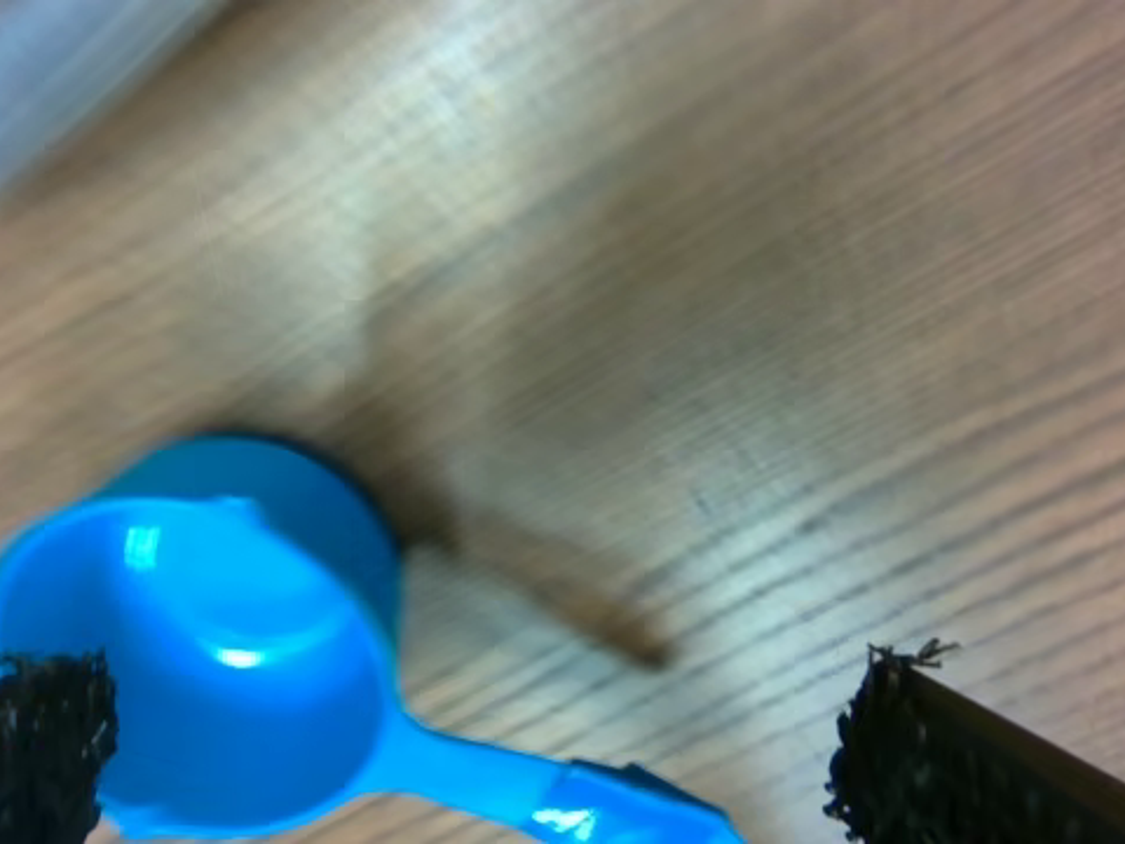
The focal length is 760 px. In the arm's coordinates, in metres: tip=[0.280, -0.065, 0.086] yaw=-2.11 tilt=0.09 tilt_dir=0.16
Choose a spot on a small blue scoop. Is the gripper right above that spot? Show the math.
Small blue scoop: at (216, 573)
Spot straight below the gripper: (514, 423)
Offset right in the picture ≈ -0.076 m
Offset up in the picture ≈ -0.039 m
Picture right, in the arm's axes = (cos(yaw), sin(yaw)) = (cos(-2.11), sin(-2.11)) = (-0.513, -0.858)
Picture up, in the arm's axes = (-sin(yaw), cos(yaw)) = (0.858, -0.513)
Move = offset right × picture right + offset up × picture up = -0.076 × (-0.513, -0.858) + (-0.039) × (0.858, -0.513) = (0.006, 0.085) m
Goal = tip + move = (0.280, -0.065) + (0.006, 0.085) = (0.286, 0.020) m
Distance to move = √(0.006² + 0.085²) = 0.085 m
Lined up (within 0.02 m)? 0.085 ≥ 0.02, so no
